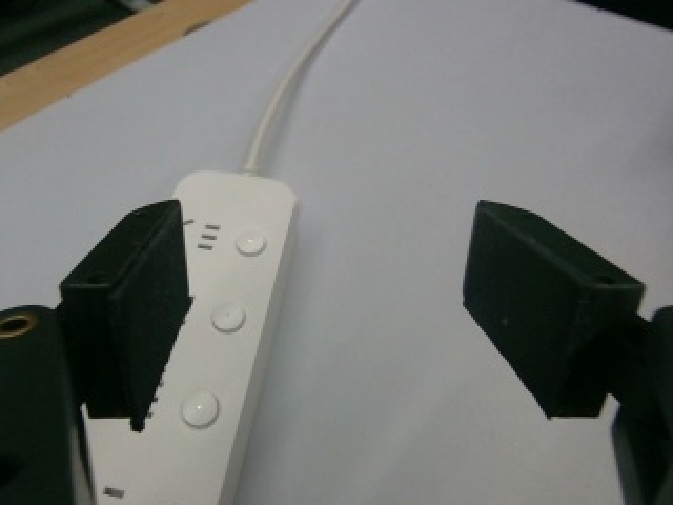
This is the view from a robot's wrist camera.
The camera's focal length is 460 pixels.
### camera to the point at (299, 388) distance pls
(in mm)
Approximately 223 mm.

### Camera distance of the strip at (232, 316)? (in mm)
Approximately 207 mm.

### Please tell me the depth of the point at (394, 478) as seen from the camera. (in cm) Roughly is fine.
Approximately 20 cm.

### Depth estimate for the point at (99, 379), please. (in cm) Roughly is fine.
Approximately 7 cm.

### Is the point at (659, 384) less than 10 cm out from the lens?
Yes.

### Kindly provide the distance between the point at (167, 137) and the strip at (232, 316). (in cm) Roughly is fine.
Approximately 18 cm.

